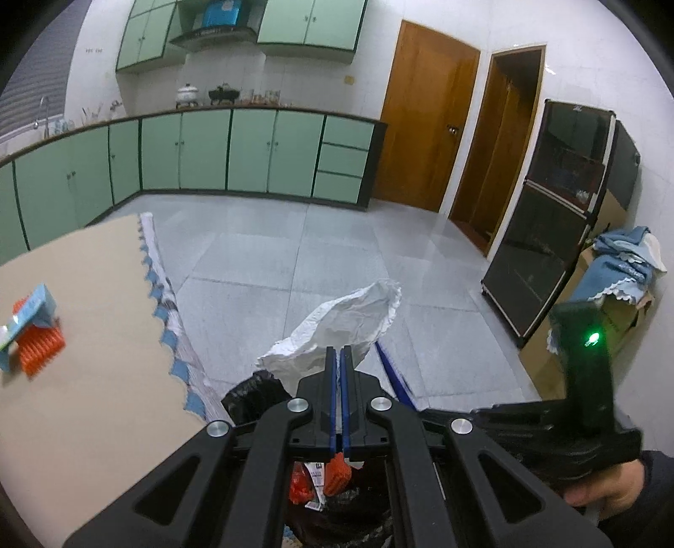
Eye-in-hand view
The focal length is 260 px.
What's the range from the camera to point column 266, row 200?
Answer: 1.92 m.
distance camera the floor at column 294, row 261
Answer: 1.28 m.
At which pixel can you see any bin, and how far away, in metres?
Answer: column 252, row 391, 0.38 m
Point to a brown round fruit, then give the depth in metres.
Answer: Brown round fruit not found.
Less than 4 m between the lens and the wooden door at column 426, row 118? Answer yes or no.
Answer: Yes.
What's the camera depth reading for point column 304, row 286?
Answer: 1.13 m.
